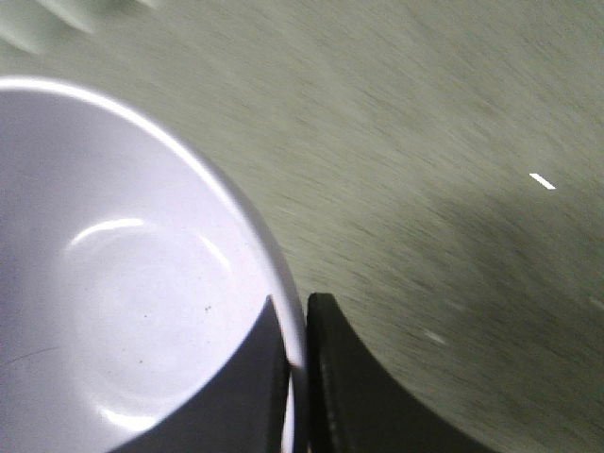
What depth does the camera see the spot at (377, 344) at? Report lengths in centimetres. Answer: Around 28.6cm.
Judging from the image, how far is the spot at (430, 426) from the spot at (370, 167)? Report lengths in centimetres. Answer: About 28.7cm apart.
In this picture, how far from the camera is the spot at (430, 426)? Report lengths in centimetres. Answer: It's 6.4cm away.
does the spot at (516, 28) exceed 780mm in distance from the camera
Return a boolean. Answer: False
